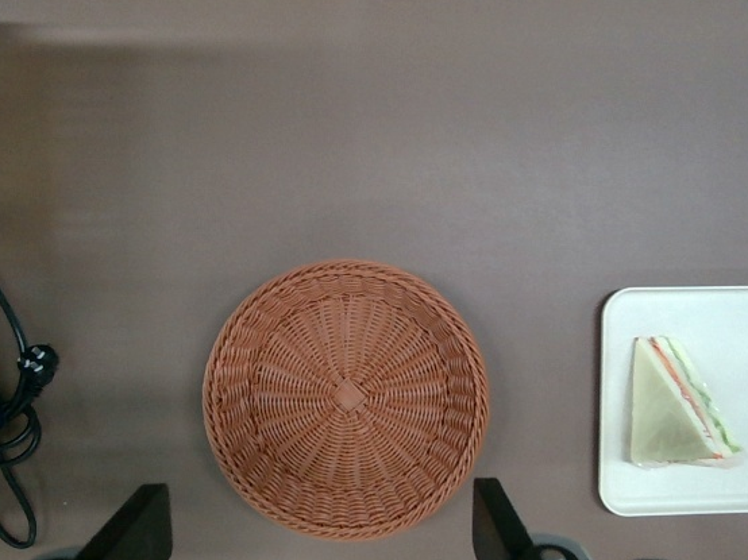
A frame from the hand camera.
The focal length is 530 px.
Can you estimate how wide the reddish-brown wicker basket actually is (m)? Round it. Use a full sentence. The breadth of the reddish-brown wicker basket is about 0.29 m.
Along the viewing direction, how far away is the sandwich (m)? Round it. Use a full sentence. From the lens, the sandwich is about 0.58 m away.
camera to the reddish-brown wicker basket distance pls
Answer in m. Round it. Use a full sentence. Measured from the camera, the reddish-brown wicker basket is 0.58 m away.
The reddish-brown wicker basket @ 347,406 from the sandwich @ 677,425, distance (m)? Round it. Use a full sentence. The reddish-brown wicker basket @ 347,406 and the sandwich @ 677,425 are 0.36 m apart.
